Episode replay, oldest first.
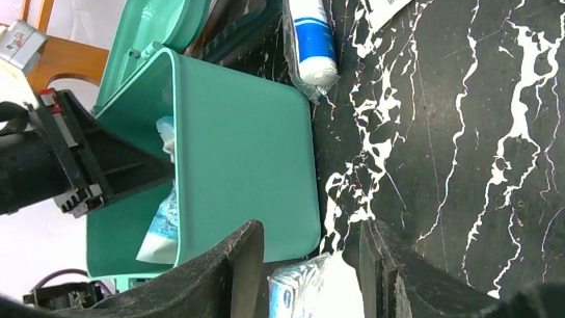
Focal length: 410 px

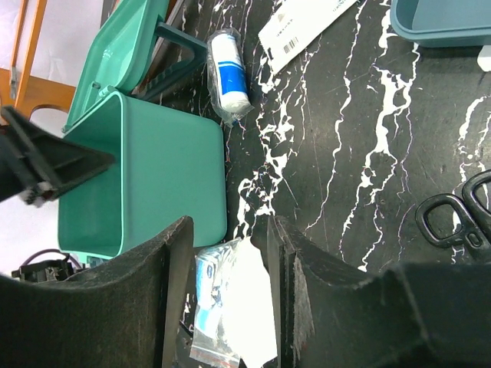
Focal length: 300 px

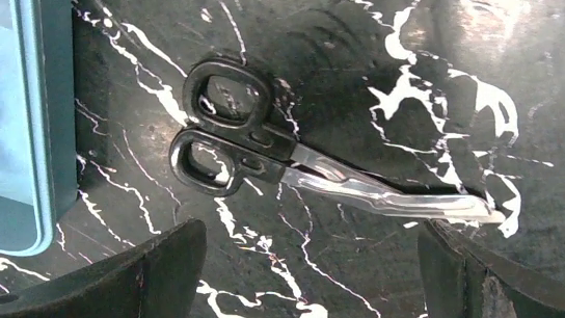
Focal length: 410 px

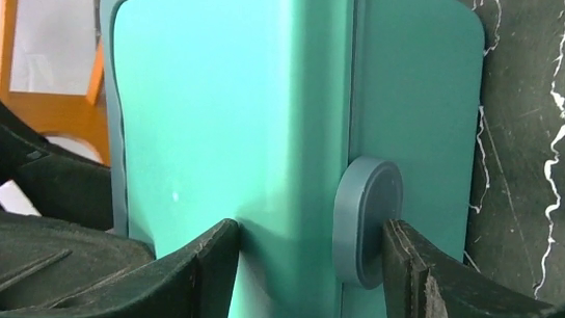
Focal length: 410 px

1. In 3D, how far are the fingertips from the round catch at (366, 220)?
2.4 cm.
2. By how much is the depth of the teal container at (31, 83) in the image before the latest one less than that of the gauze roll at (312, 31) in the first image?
18.9 cm.
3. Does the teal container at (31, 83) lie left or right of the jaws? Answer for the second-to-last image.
Left.
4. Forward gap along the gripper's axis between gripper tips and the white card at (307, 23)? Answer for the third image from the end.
20.9 cm.
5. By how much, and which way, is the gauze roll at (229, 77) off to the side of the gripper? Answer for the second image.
0.6 cm to the left.
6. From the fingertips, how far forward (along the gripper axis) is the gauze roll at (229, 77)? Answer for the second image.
21.0 cm.
